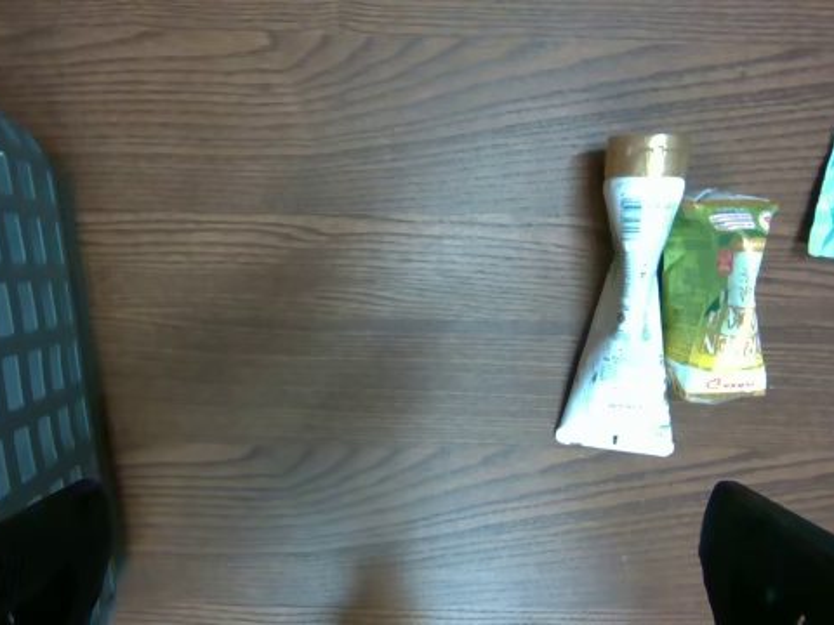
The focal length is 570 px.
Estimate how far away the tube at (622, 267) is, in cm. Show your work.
Actual size ≈ 20.4 cm
Opposite edges: (614, 448), (629, 136)
Size in the image = √((629 - 614)² + (448 - 136)²) = 312 px
Distance = focal length · actual size / size in the image = 570 · 20.4 / 312 = 37.3 cm
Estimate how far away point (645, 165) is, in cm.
33.1
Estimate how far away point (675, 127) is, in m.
0.39
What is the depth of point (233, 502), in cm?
40.7
